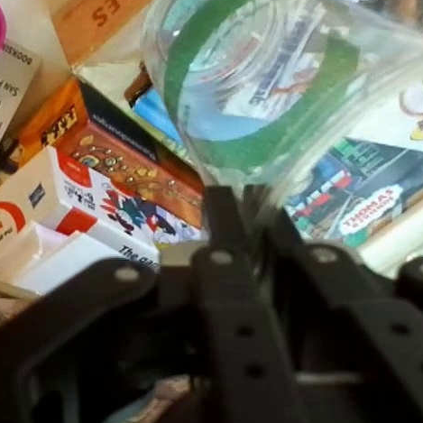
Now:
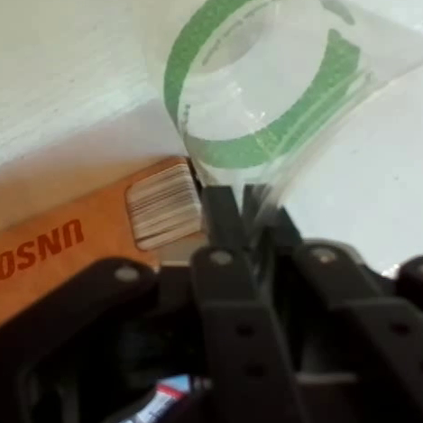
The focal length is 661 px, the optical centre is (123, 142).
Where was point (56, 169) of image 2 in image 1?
out of view
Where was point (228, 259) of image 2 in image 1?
on the gripper
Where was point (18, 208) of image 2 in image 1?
out of view
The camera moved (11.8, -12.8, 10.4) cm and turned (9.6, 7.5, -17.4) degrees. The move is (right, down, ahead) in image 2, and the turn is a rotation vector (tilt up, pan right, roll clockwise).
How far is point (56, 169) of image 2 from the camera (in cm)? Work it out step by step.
In image 1: out of view, so can't triangulate
Estimated depth ~ 27.7 cm
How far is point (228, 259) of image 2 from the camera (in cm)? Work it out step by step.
In image 1: it moves with the camera, so can't triangulate
Estimated depth ~ 12.7 cm
